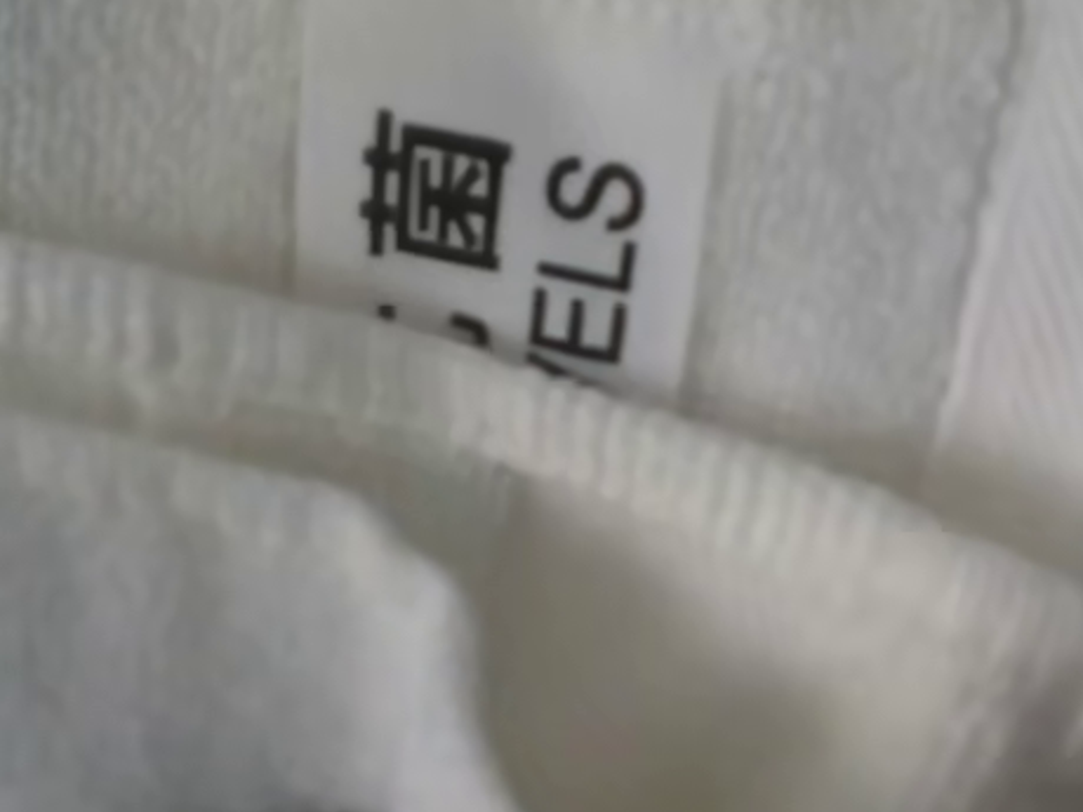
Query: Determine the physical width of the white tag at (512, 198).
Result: Around 3.0 cm, I'd say.
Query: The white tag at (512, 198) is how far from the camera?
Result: Roughly 10.5 cm.
